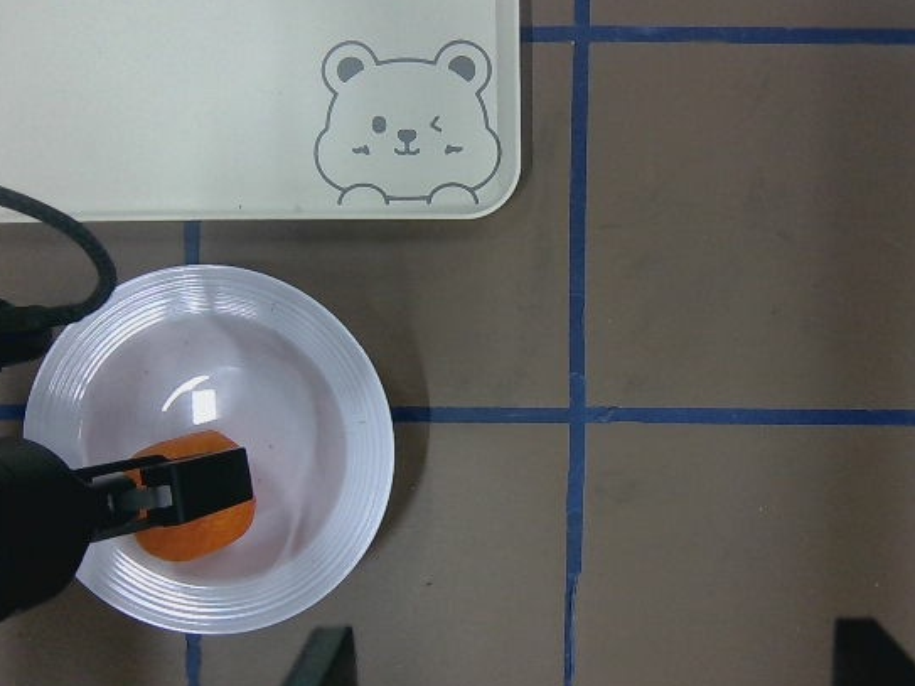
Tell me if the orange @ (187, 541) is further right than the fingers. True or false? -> False.
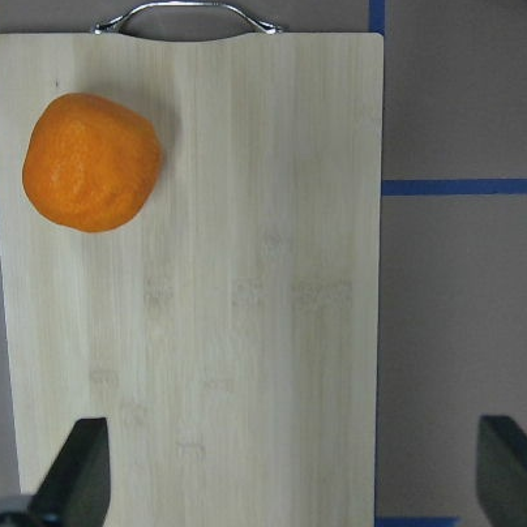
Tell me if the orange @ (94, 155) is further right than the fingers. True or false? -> False.
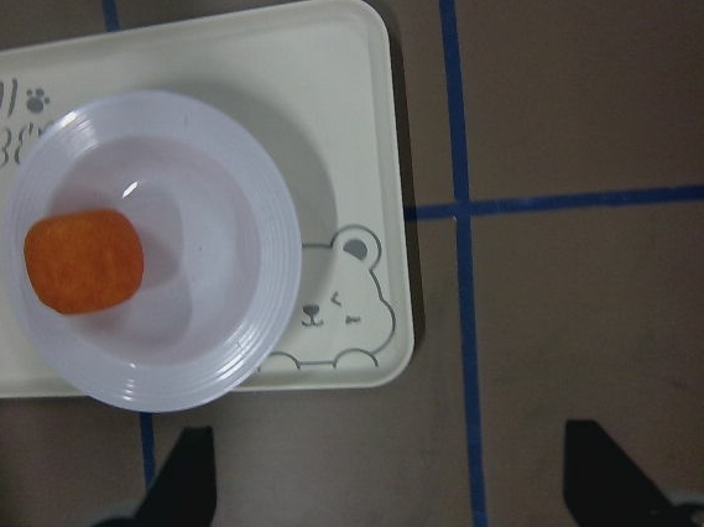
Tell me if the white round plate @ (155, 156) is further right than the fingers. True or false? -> False.
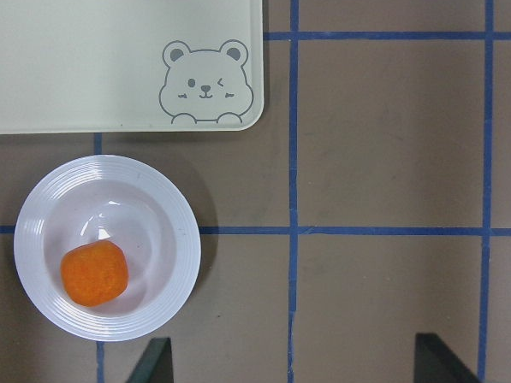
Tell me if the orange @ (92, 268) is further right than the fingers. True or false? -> False.
